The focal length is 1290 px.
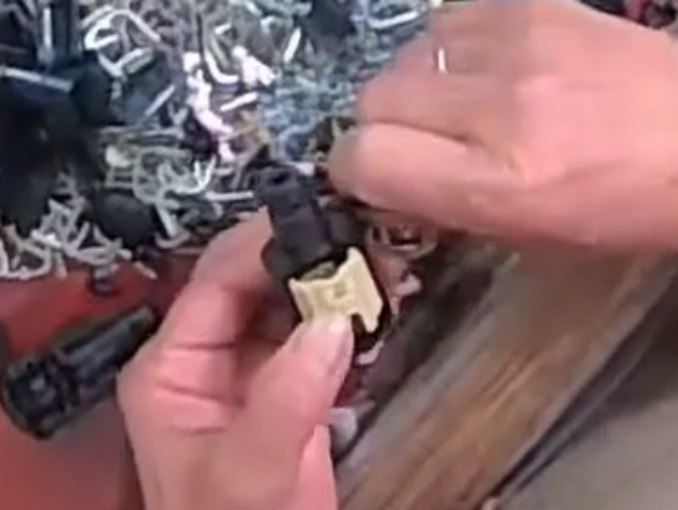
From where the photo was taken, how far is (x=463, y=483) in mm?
412

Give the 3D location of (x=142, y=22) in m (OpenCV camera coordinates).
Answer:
(-0.061, -0.071, 0.394)

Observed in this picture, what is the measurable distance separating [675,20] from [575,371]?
0.111m

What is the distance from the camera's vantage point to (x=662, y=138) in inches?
12.80

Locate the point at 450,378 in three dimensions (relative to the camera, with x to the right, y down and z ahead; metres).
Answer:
(0.035, 0.039, 0.412)

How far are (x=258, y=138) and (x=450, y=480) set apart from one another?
0.403 feet

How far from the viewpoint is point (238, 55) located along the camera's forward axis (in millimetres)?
390

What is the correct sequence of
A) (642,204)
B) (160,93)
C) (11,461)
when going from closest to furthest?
1. (642,204)
2. (160,93)
3. (11,461)

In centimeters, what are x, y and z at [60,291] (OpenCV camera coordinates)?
(-8.9, 1.1, 41.6)

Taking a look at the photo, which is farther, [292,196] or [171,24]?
[171,24]

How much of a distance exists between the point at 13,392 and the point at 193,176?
8.7 cm

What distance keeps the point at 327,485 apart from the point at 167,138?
115mm

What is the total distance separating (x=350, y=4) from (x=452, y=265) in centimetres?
9.0

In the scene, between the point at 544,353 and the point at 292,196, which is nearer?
the point at 292,196

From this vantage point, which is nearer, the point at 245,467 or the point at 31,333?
the point at 245,467

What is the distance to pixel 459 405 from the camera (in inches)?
16.20

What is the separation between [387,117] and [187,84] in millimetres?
87

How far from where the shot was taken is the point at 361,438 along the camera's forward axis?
41.9 centimetres

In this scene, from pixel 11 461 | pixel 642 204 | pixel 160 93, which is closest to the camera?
pixel 642 204

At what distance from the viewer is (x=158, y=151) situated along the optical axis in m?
0.397

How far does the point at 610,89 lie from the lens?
323mm

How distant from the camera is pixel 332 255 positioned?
13.42 inches

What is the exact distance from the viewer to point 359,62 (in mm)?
391
